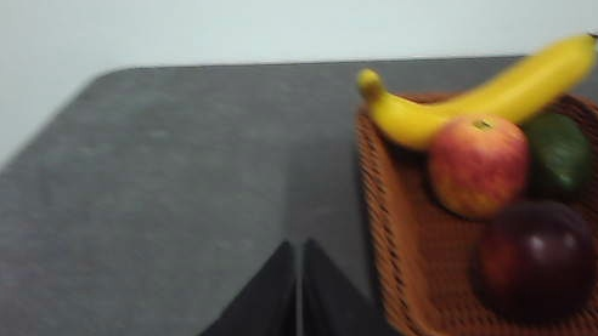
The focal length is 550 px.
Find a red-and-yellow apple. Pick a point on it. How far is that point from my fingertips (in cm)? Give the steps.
Where the fingertips would meet: at (304, 256), depth ≈ 12.3 cm
Red-and-yellow apple: at (479, 163), depth ≈ 36.9 cm
Ahead = object depth - fingertip depth = 36.9 - 12.3 = 24.6 cm
Right of the fingertips ≈ 11.9 cm
Down from the fingertips ≈ -0.4 cm
Distance = sqrt(ahead^2 + right^2 + down^2) = sqrt(24.6^2 + 11.9^2 + (-0.4)^2) = 27.3 cm
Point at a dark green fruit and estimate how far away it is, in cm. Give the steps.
Location: (558, 153)
Edges: (532, 158), (591, 151)
Apparent span = sqrt((591 - 532)^2 + (158 - 151)^2) = 59 px
True span ≈ 4.0 cm
Distance from the camera = focal length * true span / apparent span = 550 * 4.0 / 59 = 37.3 cm
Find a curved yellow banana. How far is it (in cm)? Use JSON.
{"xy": [484, 94], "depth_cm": 44.1}
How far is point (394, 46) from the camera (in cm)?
75.0
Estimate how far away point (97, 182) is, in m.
0.485
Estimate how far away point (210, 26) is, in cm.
73.0
